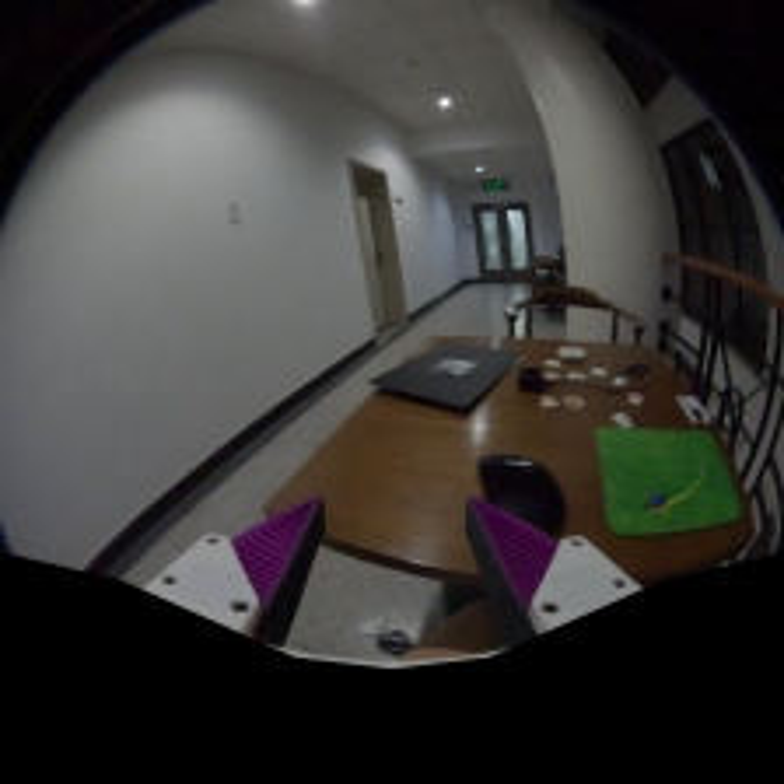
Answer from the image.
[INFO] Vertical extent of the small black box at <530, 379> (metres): 0.028
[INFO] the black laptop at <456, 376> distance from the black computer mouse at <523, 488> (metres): 0.358
